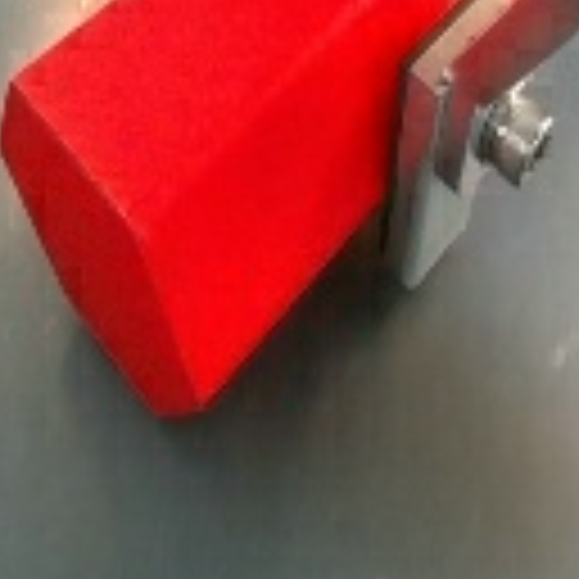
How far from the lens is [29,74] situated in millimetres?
113

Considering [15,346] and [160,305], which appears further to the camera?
[15,346]

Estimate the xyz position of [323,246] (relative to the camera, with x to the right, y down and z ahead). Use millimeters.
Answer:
(6, -6, 135)

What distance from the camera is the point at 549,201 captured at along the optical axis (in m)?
0.157

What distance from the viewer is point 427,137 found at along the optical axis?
0.410ft

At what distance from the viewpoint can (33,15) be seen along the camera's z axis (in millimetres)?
170

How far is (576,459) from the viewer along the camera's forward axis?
13.2 centimetres

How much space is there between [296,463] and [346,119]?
0.155 ft

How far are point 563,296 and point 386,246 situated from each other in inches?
1.55

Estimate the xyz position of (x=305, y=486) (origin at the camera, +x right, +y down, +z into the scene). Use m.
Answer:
(0.003, 0.026, 0.126)

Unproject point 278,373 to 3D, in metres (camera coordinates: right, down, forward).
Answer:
(-0.002, 0.012, 0.135)

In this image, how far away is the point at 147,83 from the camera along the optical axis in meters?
0.111

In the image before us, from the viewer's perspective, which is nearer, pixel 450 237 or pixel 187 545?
pixel 187 545

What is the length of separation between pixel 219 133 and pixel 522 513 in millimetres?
73

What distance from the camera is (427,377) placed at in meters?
0.136

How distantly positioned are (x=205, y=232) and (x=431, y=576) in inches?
2.29

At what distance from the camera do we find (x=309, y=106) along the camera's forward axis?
11.7 centimetres

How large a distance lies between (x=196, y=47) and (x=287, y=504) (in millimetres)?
61

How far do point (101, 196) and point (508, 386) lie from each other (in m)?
0.081

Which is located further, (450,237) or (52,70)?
(450,237)

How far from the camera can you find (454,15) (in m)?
0.129
